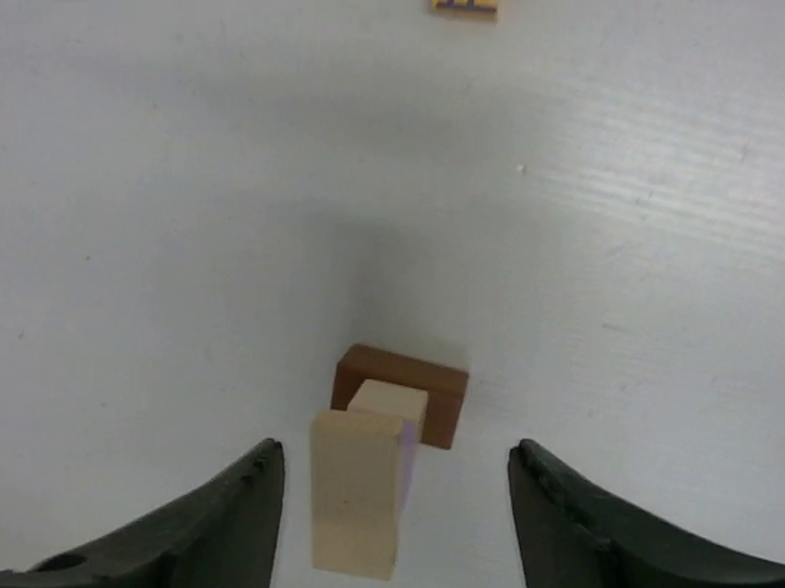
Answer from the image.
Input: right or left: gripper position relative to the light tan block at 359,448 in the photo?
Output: right
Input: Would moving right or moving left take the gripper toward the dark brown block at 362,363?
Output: left
